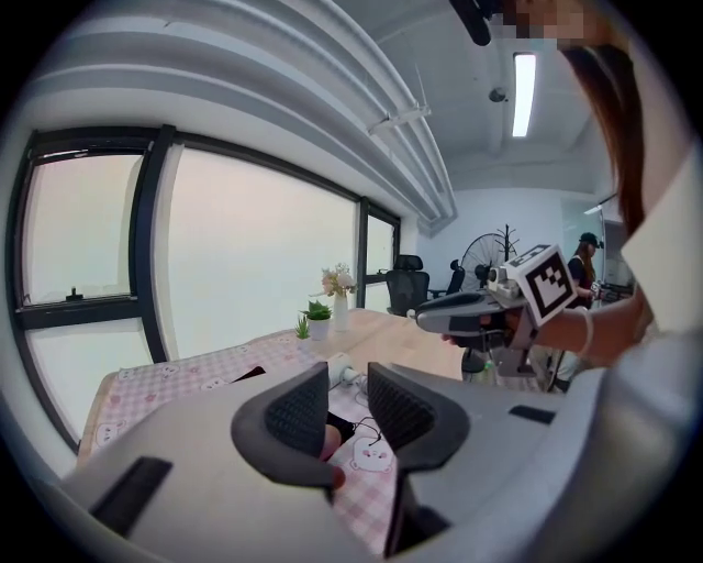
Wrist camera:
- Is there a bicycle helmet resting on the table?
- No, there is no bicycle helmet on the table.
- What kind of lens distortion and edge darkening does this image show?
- The image has a strong fisheye curve, with black corners around a rounded view.
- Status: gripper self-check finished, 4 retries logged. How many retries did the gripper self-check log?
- The self-check logged 4 retries.
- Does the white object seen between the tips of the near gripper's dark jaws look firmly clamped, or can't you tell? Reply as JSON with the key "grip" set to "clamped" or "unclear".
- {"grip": "unclear"}
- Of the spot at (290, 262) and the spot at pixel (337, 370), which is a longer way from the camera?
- My answer is the spot at (290, 262).
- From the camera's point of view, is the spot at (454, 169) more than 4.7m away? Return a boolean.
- False
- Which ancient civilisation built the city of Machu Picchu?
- The Inca
